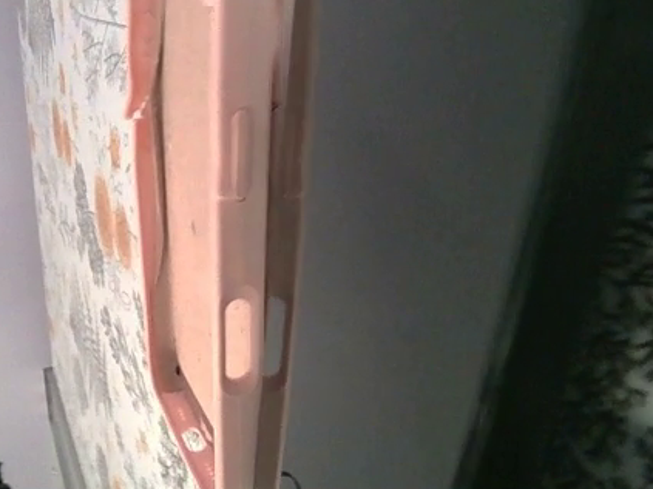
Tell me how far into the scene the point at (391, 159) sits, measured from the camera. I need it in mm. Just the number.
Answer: 102
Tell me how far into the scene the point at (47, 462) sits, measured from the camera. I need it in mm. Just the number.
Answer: 833
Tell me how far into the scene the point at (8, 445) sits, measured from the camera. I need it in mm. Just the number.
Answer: 794
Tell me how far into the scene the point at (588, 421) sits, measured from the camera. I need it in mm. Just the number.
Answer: 77
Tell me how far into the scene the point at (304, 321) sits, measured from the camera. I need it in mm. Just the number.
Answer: 133
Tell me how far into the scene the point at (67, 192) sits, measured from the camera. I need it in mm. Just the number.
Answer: 419
